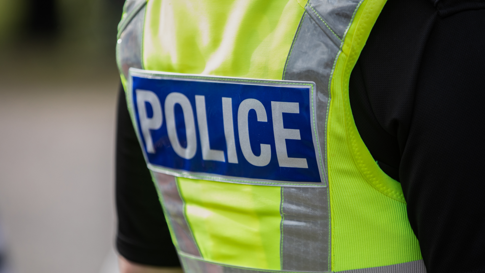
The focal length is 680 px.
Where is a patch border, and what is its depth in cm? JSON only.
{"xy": [230, 80], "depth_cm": 72.9}
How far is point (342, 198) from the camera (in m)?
0.708
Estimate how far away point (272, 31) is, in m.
0.705
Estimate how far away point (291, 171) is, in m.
0.720
